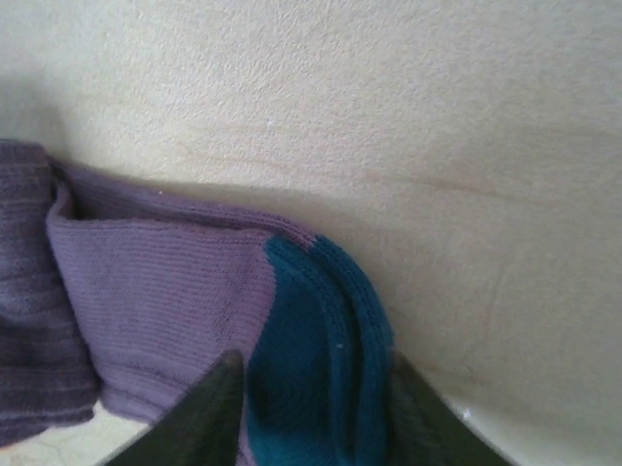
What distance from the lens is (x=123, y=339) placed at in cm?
12.1

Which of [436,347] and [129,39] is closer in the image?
[436,347]

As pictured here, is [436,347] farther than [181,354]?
No

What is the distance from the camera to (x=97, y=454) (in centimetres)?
17.5

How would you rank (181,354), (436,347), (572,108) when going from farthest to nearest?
1. (181,354)
2. (436,347)
3. (572,108)

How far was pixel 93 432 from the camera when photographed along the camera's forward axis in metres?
0.17

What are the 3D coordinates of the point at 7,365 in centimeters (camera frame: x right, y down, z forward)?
(-8.8, 3.9, 11.6)

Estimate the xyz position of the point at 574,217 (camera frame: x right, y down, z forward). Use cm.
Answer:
(5.1, -0.3, 7.7)

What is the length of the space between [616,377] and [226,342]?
88mm

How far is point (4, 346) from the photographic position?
11.7 centimetres

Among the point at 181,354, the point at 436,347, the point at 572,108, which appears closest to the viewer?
the point at 572,108

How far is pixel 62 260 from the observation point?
11.8 cm

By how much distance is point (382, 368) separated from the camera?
81 mm

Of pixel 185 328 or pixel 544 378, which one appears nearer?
pixel 544 378

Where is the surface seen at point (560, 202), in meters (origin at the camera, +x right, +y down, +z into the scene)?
(0.048, -0.006, 0.077)

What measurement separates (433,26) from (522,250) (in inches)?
1.93

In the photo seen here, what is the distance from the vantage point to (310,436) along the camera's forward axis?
0.09 m

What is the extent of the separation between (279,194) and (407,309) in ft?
0.14

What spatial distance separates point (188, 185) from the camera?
0.12 metres

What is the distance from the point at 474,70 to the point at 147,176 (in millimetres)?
96

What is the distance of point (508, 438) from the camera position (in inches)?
3.62

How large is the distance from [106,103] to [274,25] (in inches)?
2.51
